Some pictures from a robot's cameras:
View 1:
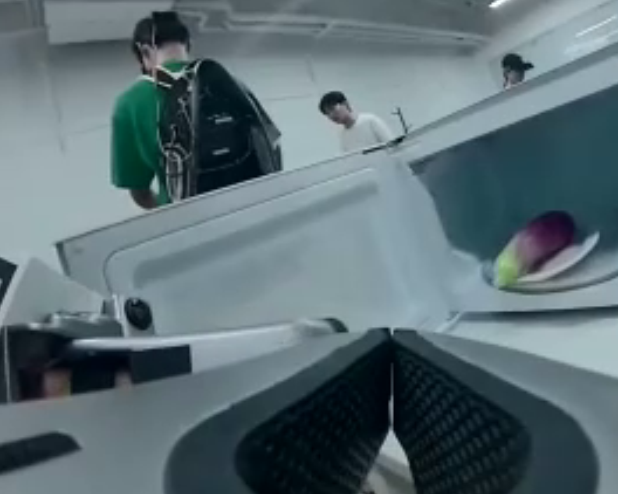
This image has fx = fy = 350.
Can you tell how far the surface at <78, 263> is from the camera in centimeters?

27 cm

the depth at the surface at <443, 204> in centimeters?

46 cm

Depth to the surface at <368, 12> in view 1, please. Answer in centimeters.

355 cm

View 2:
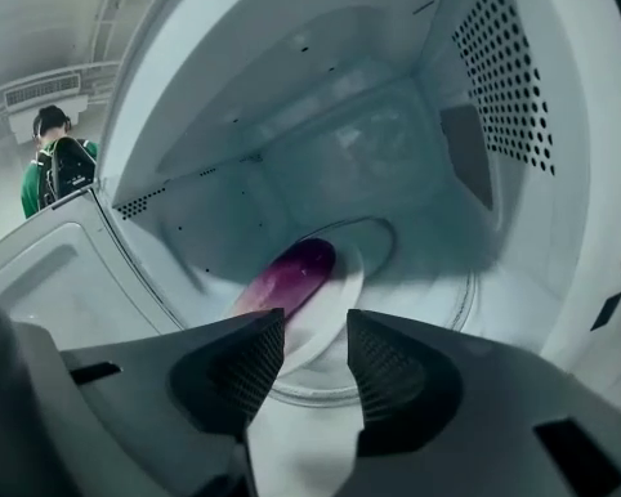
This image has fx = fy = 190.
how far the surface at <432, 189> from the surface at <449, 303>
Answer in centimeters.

19 cm

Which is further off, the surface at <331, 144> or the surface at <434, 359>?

the surface at <331, 144>

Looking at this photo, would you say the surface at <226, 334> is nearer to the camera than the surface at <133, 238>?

yes

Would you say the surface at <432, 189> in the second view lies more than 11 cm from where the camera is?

yes

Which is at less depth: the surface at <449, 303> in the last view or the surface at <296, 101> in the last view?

the surface at <449, 303> in the last view

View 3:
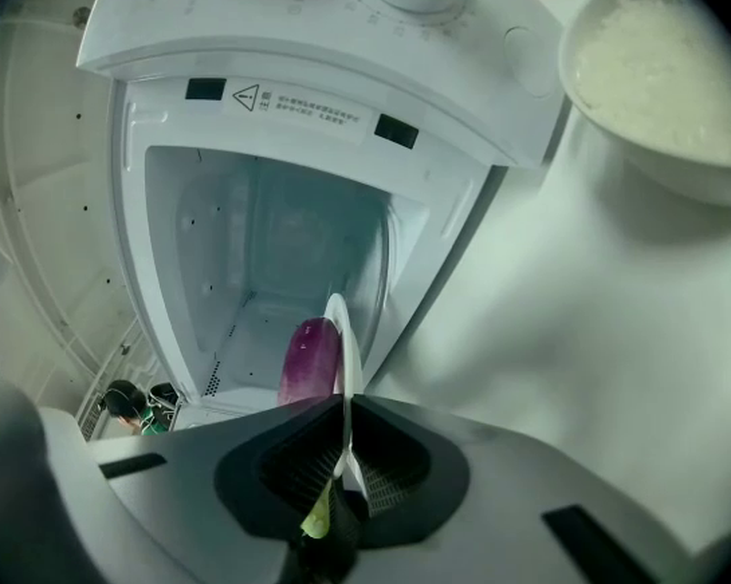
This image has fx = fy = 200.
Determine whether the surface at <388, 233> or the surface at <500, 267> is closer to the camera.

the surface at <500, 267>

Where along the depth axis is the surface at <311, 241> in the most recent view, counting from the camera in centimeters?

37 cm

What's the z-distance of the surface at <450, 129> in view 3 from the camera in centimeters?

9 cm

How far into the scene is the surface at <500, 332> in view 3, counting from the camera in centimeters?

11 cm

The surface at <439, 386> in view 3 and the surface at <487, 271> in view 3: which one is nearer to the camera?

the surface at <487, 271> in view 3

